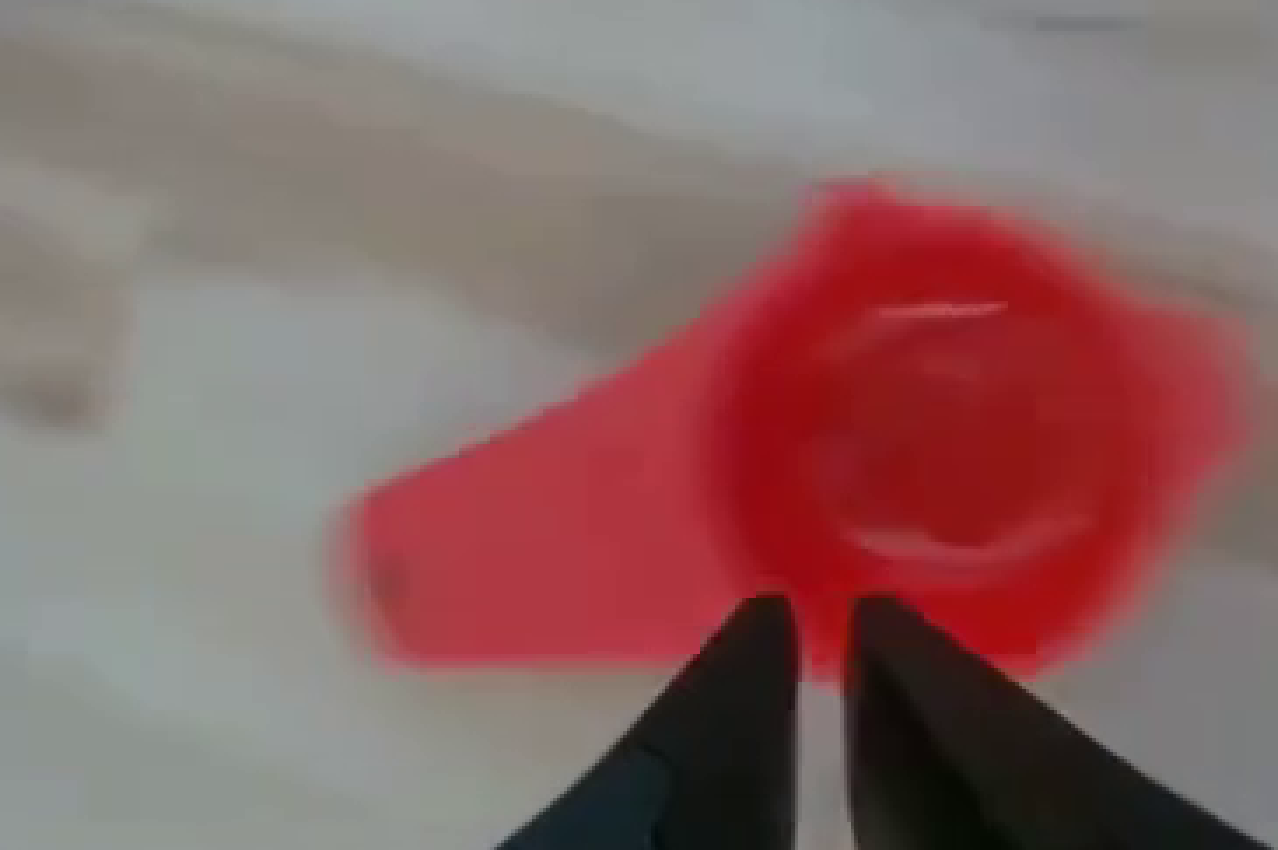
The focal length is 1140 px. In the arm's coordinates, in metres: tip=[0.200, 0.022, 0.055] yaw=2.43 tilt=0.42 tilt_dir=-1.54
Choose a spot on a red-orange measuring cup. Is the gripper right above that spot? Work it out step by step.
Red-orange measuring cup: at (929, 428)
Where the gripper would land: (903, 559)
Gap right in the picture ≈ 0.004 m
Gap up in the picture ≈ 0.019 m
Picture right, in the arm's axes = (cos(yaw), sin(yaw)) = (cos(2.43), sin(2.43)) = (-0.757, 0.653)
Picture up, in the arm's axes = (-sin(yaw), cos(yaw)) = (-0.653, -0.757)
Move = gap right · picture right + gap up · picture up = 0.004 · (-0.757, 0.653) + 0.019 · (-0.653, -0.757) = (-0.015, -0.012) m
Goal = tip + move = (0.200, 0.022) + (-0.015, -0.012) = (0.185, 0.010) m
Distance to move = √((-0.015)² + (-0.012)²) = 0.019 m
Lined up (within 0.02 m)? 0.019 < 0.02, so yes
